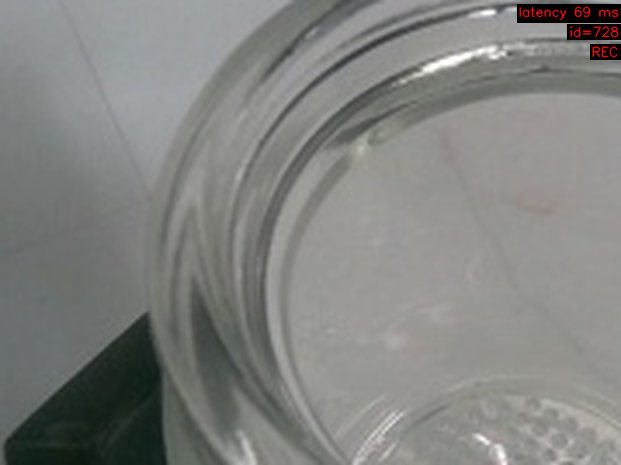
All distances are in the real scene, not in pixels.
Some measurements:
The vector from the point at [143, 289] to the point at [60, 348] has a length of 0.029 m.
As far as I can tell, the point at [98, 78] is 0.325 m from the camera.
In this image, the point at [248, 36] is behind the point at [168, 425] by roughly 0.242 m.
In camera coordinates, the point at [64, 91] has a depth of 0.322 m.
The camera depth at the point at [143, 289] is 0.248 m.
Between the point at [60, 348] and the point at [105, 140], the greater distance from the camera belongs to the point at [105, 140].
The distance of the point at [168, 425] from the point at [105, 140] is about 0.234 m.
